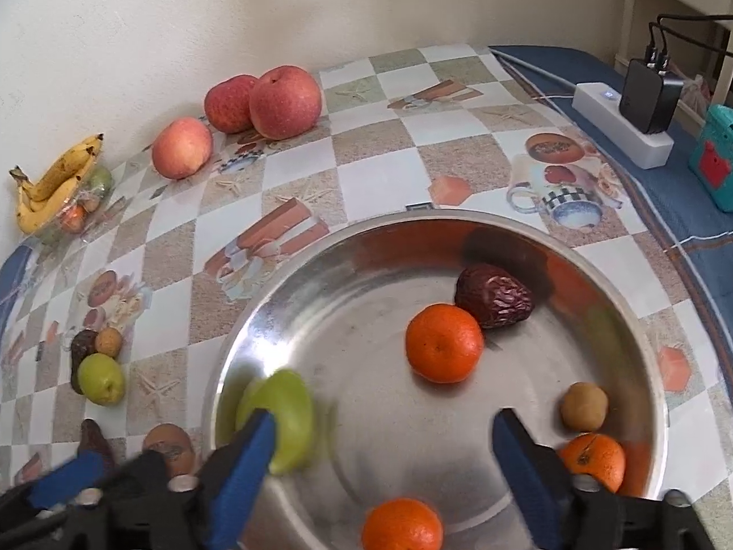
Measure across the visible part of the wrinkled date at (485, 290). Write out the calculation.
Physical size ≈ 4.2 cm
Endpoints: (462, 270), (520, 321)
Size in the image = √((520 - 462)² + (321 - 270)²) = 77 px
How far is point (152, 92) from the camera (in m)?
0.338
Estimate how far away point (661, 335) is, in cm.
16.8
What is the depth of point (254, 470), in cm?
8.8
